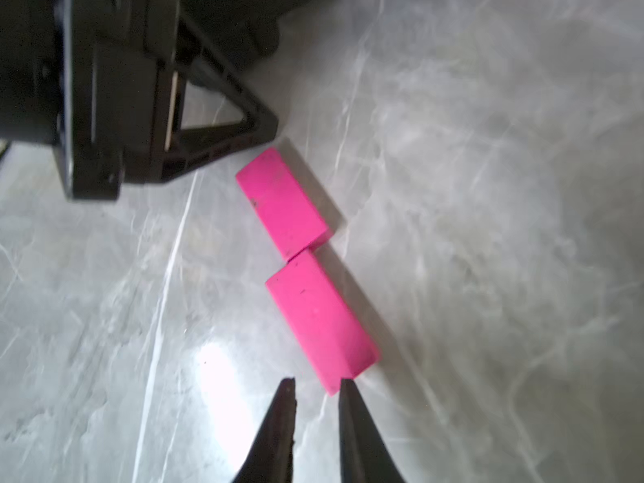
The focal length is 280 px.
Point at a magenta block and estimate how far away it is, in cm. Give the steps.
Position in the image: (339, 347)
Endpoints: (296, 337), (345, 303)
Span in pixels = sqrt((345 - 296)**2 + (337 - 303)**2) = 60 px
True span ~ 2.8 cm
Depth = focal length * true span / span in pixels = 280 * 2.8 / 60 = 13.1 cm
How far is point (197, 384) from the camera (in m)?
0.154
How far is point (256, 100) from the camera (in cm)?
14.9
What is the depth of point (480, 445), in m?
0.121
